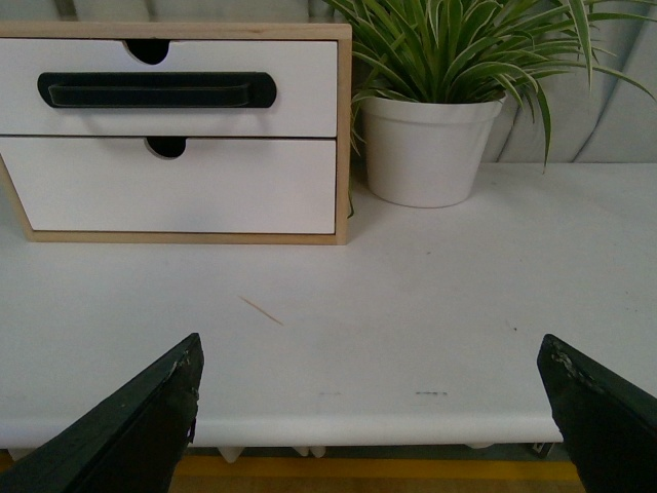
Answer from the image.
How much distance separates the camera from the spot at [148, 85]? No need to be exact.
33 cm
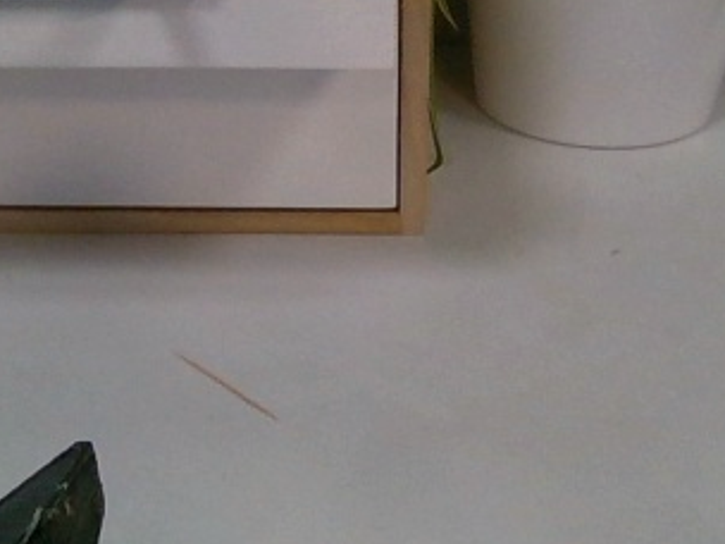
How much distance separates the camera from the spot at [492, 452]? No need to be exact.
32 cm
